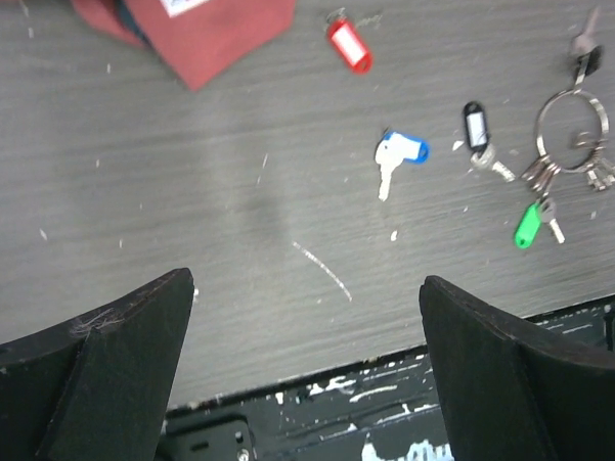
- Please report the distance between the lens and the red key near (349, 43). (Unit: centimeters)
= 34.3
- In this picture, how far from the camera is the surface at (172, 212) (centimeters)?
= 33.0
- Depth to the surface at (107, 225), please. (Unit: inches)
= 12.6
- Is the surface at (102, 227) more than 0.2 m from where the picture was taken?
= yes
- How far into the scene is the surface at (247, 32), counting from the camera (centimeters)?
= 31.3
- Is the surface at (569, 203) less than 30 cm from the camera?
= no
